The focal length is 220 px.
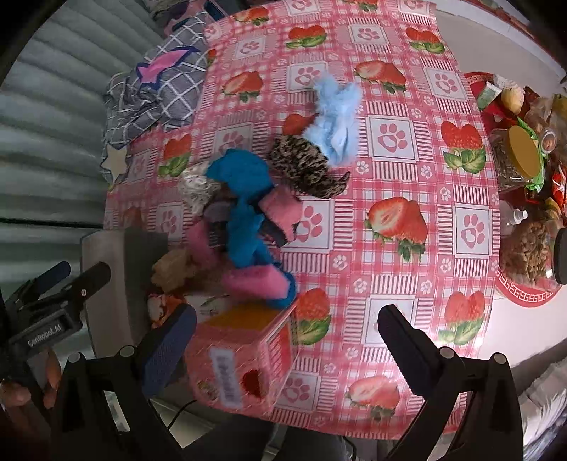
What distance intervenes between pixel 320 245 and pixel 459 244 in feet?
0.637

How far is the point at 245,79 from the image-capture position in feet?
1.041

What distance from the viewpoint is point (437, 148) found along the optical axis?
23.2 centimetres

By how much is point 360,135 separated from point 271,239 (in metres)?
0.191

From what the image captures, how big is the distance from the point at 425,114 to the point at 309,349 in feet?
1.272

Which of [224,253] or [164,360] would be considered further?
[224,253]

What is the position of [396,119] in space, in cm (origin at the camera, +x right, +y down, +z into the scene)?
(16.2, -17.6, 25.2)

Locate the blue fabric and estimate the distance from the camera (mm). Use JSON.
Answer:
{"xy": [245, 212], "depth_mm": 244}

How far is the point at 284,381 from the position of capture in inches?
7.38

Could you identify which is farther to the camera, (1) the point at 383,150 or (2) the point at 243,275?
(1) the point at 383,150

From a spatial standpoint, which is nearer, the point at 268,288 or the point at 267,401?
the point at 267,401

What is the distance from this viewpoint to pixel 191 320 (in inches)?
3.87

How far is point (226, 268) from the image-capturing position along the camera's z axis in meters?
0.309

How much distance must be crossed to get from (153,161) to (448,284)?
1.789ft

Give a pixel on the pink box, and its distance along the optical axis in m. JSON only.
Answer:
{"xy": [241, 358], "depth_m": 0.144}

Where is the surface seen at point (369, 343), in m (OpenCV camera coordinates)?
(0.112, 0.137, 0.254)

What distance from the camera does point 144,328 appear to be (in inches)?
10.65

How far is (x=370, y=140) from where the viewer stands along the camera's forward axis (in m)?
0.264

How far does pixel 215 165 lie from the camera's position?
0.796 feet
